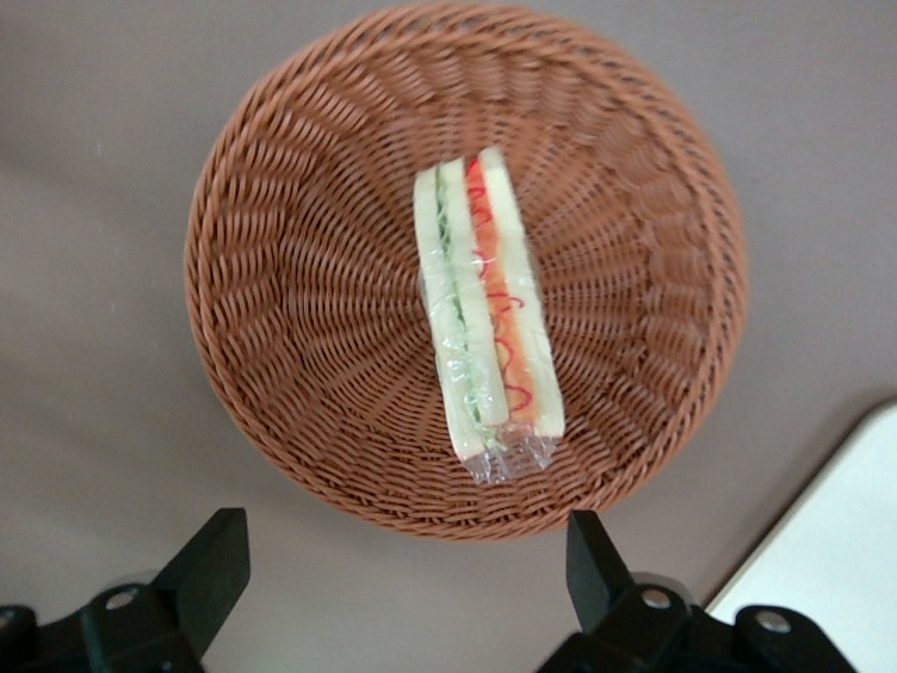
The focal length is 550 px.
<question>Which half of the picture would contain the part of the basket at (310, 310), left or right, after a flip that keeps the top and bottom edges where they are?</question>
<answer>Right.</answer>
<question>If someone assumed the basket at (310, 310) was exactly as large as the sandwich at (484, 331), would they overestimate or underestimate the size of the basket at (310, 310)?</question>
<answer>Underestimate.</answer>
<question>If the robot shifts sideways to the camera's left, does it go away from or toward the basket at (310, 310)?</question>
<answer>Toward.</answer>
